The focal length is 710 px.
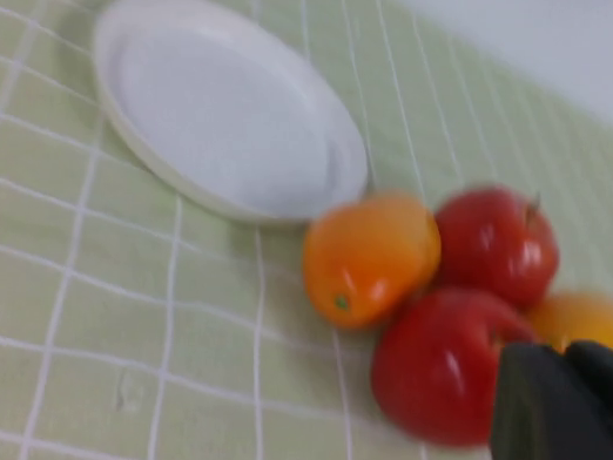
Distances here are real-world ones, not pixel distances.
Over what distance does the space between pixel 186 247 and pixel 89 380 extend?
3.56 inches

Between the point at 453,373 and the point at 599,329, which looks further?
the point at 599,329

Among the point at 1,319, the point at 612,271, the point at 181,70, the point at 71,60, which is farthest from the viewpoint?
the point at 612,271

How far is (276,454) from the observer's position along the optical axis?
0.989 feet

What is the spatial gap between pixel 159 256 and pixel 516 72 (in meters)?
0.585

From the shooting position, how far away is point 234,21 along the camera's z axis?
0.483 meters

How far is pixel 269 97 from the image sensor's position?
466mm

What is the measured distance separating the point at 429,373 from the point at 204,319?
4.07 inches

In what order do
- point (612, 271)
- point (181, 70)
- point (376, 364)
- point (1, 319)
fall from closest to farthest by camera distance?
point (1, 319) < point (376, 364) < point (181, 70) < point (612, 271)

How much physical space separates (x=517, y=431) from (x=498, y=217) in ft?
0.992

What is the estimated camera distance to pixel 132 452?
10.44 inches

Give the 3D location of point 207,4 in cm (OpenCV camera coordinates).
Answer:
(-6.5, -14.9, 47.0)

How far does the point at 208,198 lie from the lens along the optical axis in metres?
0.363

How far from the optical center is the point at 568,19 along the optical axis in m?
0.756

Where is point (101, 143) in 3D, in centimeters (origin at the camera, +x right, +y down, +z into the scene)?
(-10.3, -4.3, 35.4)

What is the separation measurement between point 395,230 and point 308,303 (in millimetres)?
60

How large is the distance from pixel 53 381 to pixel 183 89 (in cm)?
21.1

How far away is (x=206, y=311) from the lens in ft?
1.067

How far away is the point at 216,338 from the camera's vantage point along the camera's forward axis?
319 millimetres

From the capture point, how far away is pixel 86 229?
0.316 meters

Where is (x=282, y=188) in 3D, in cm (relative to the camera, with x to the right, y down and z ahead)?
(-1.4, -2.4, 41.2)

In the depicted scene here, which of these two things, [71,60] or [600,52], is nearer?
[71,60]

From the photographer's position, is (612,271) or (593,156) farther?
(593,156)
